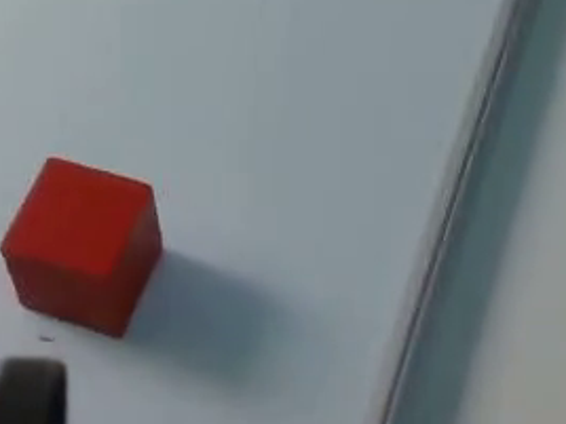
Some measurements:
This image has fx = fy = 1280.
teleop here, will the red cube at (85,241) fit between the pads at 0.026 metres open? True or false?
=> False
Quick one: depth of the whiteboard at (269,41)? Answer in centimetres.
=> 65.3 centimetres
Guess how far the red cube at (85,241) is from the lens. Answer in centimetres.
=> 52.6 centimetres
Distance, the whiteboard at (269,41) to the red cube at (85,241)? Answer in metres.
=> 0.180 metres
